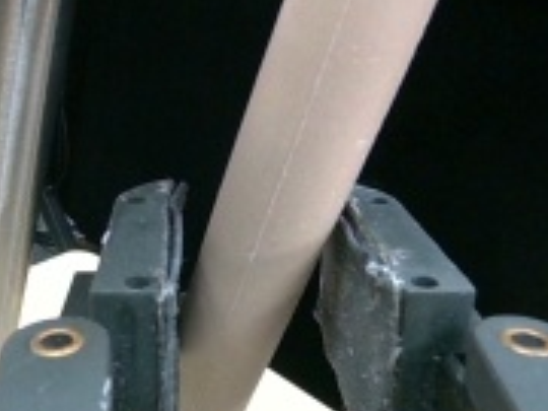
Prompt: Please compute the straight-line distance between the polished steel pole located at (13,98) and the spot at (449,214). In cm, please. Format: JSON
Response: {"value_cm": 102.7}

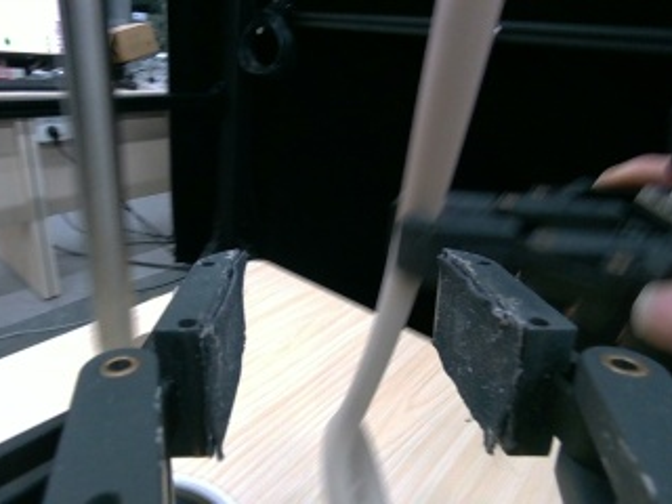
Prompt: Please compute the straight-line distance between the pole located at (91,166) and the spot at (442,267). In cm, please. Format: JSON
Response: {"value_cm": 13.3}

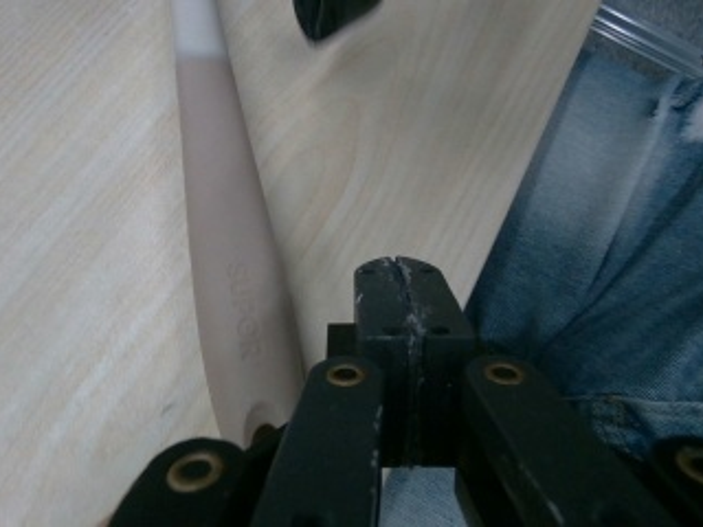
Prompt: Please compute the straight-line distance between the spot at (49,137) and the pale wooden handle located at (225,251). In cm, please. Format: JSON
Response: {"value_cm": 6.5}

